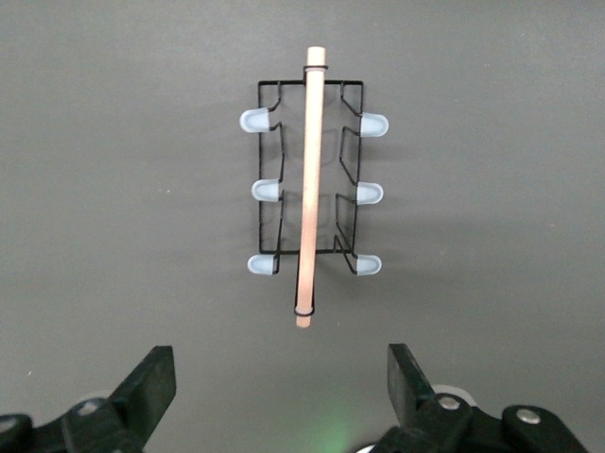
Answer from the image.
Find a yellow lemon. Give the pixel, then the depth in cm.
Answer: This image doesn't seem to have a yellow lemon in it.
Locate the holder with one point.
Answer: (310, 184)
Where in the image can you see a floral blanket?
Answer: I don't see any floral blanket in this image.
